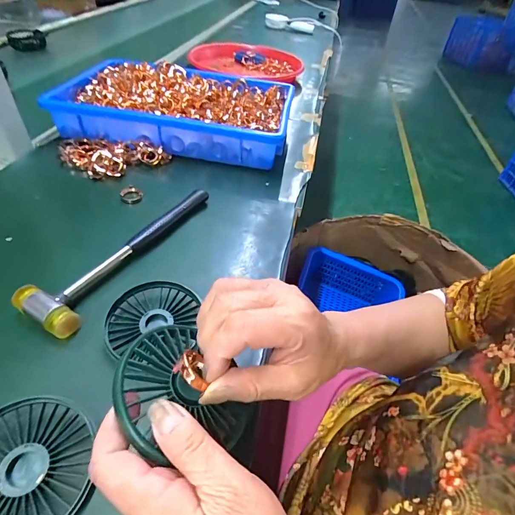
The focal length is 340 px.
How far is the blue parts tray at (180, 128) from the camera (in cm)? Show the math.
Opposite edges: (42, 95), (287, 133)
Real size ≈ 42.6 cm
Apparent size = sqrt((287 - 42)^2 + (133 - 95)^2) = 248 px
Distance = focal length * real size / apparent size = 340 * 42.6 / 248 = 58.4 cm
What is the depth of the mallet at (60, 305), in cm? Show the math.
Opposite edges: (12, 305), (208, 196)
Real size ≈ 24.6 cm
Apparent size = sqrt((208 - 12)^2 + (305 - 196)^2) = 224 px
Distance = focal length * real size / apparent size = 340 * 24.6 / 224 = 37.3 cm
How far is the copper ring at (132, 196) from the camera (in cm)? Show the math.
Opposite edges: (119, 195), (143, 195)
Real size ≈ 3.1 cm
Apparent size = 143 - 119 = 24 px
Distance = focal length * real size / apparent size = 340 * 3.1 / 24 = 43.9 cm
